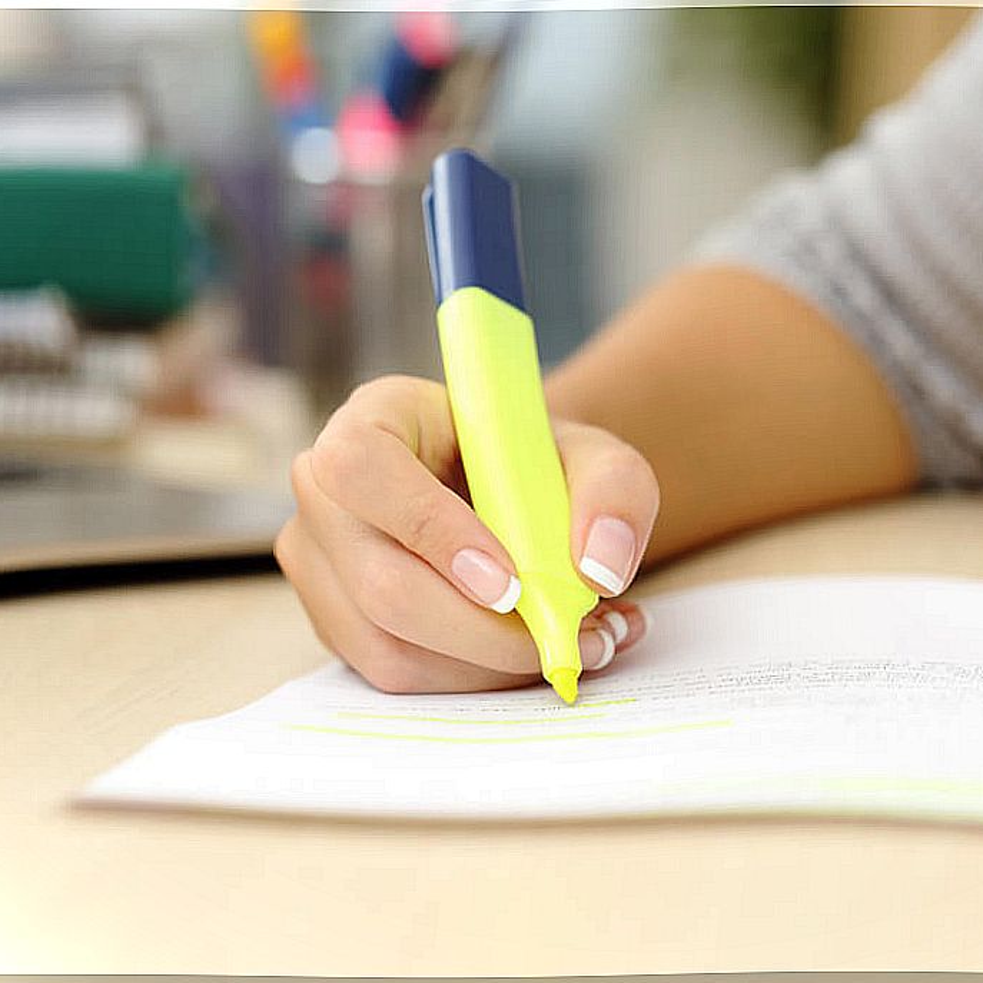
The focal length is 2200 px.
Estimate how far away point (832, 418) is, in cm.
75.7
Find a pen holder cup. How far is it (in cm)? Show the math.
Pixel: (359, 282)
Edges: (331, 411), (362, 179)
Size in pixels = √((362 - 331)² + (411 - 179)²) = 234 px
True size ≈ 10.5 cm
Distance from the camera = focal length × true size / size in pixels = 2200 × 10.5 / 234 = 98.7 cm
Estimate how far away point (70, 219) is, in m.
0.970
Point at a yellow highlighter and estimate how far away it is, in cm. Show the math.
Pixel: (504, 399)
Edges: (448, 150), (568, 700)
Size in pixels = √((568 - 448)² + (700 - 150)²) = 563 px
True size ≈ 14.1 cm
Distance from the camera = focal length × true size / size in pixels = 2200 × 14.1 / 563 = 55.1 cm
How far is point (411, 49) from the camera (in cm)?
99.0
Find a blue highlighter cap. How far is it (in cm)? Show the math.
Pixel: (472, 229)
Edges: (452, 150), (501, 299)
Size in pixels = √((501 - 452)² + (299 - 150)²) = 157 px
True size ≈ 4.1 cm
Distance from the camera = focal length × true size / size in pixels = 2200 × 4.1 / 157 = 57.5 cm
